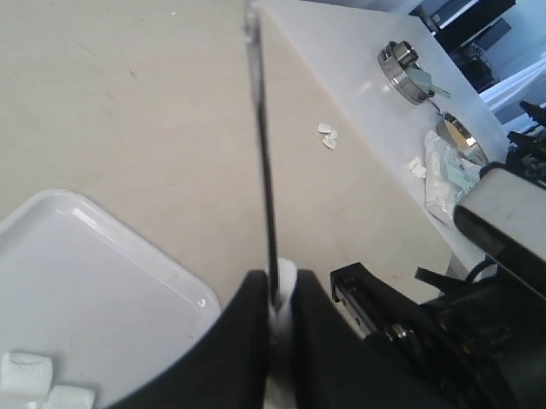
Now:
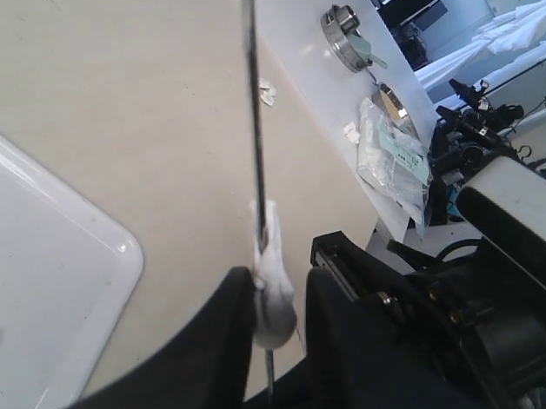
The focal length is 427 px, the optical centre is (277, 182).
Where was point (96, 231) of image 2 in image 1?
[178, 287]
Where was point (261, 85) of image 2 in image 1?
[322, 130]
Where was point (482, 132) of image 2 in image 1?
out of view
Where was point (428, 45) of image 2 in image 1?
[493, 64]
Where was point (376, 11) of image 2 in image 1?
[432, 37]
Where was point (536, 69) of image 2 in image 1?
out of view
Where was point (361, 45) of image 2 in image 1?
[421, 77]
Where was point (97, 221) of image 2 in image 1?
[179, 278]
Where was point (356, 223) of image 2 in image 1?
[428, 259]
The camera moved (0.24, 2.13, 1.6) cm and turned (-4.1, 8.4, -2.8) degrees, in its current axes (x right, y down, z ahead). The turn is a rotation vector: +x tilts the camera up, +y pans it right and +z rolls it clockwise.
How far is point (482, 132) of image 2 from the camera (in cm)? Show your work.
Match in image 1: out of view, so can't triangulate
Estimated depth ≈ 137.1 cm
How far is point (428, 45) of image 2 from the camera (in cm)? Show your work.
Match in image 1: (493, 64)
Lens distortion: small
Corrected for the turn = (493, 64) rotated by (4.1, -8.4, 2.8) degrees = (429, 48)
Disparity in y = 48 - 45 = 3 px, too small to triangulate
Estimated depth ≈ 526.2 cm
